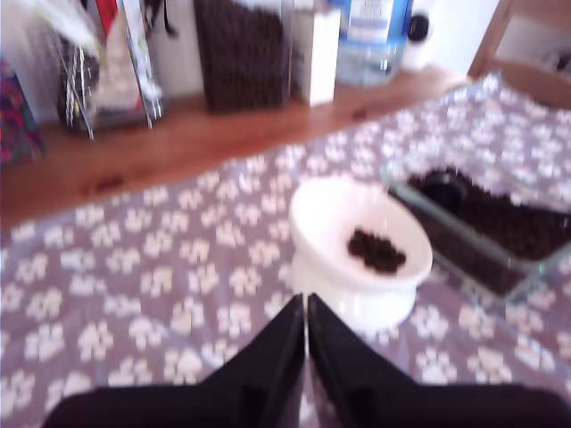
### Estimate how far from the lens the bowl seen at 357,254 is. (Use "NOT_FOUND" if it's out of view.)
Approx. 36.8 cm.

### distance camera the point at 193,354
Approx. 32.0 cm.

